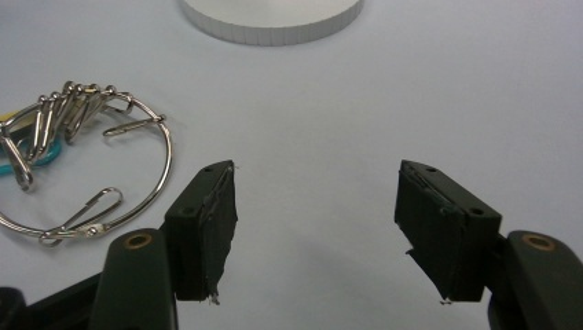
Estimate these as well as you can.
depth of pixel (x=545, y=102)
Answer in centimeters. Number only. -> 20.2
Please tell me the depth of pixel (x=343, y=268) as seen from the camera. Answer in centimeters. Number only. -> 14.1
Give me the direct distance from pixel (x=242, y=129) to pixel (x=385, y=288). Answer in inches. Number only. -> 4.7
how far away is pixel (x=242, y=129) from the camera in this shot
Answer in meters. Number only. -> 0.186
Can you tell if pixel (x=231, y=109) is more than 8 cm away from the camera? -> Yes.
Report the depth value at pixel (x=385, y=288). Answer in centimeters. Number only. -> 13.6
